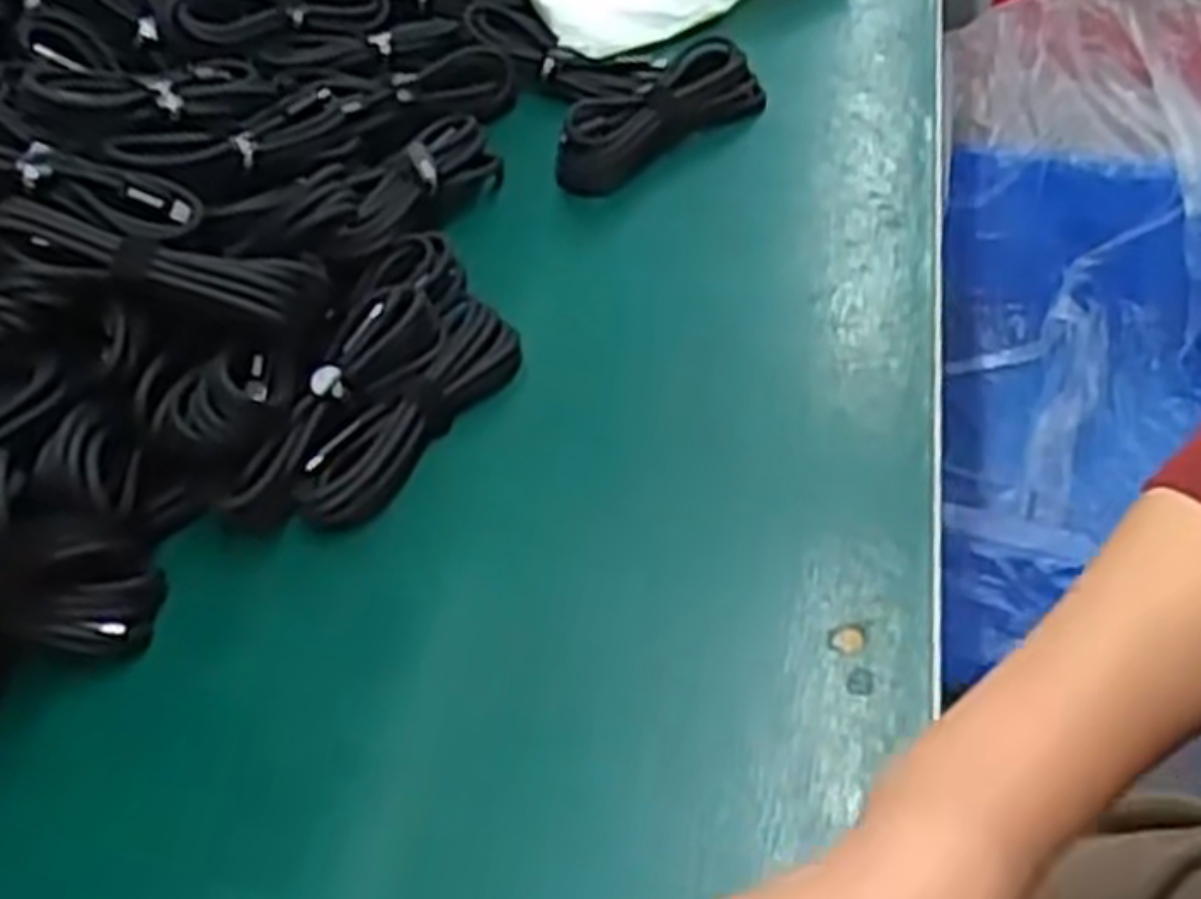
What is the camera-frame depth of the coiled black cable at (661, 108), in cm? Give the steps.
Edges: (555, 169), (749, 64)
Real size across the line of sight ~ 10.2 cm
Size in the image = sqrt((749 - 555)**2 + (169 - 64)**2) = 221 px
Focal length ~ 1360 px
Distance from the camera = focal length * real size / size in the image = 1360 * 10.2 / 221 = 62.8 cm
